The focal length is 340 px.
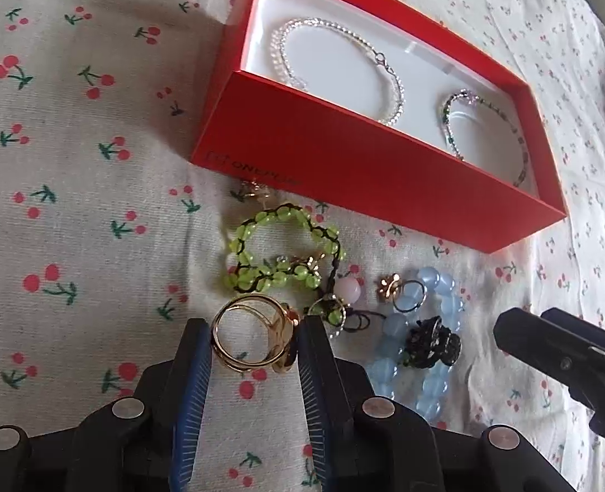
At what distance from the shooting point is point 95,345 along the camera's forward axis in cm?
12.2

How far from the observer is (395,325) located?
0.604ft

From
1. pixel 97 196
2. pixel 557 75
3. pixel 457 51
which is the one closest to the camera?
pixel 97 196

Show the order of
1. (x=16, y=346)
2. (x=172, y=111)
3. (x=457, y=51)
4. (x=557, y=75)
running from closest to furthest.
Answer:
(x=16, y=346), (x=172, y=111), (x=457, y=51), (x=557, y=75)

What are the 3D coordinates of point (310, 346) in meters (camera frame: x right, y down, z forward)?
(0.002, 0.026, 0.105)

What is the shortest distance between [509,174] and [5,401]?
0.250m

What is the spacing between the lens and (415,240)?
20.6 centimetres

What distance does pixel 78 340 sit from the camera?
0.120 metres

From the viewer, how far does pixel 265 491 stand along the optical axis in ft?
0.431

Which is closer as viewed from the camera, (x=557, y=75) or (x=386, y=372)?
(x=386, y=372)

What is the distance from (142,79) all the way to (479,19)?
344 millimetres

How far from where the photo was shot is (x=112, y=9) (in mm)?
154

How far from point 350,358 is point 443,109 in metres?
0.131

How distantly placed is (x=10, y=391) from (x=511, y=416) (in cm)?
23.4

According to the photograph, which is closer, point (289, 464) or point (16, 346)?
point (16, 346)

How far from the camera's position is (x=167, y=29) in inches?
6.63

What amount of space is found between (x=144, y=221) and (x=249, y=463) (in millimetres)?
96

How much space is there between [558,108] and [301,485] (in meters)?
0.422

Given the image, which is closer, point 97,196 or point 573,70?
point 97,196

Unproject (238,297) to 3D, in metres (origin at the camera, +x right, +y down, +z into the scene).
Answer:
(-0.024, 0.020, 0.153)

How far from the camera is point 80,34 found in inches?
5.62

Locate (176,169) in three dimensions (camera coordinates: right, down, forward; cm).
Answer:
(-4.9, -3.0, 15.4)

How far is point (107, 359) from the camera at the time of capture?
12.3 cm
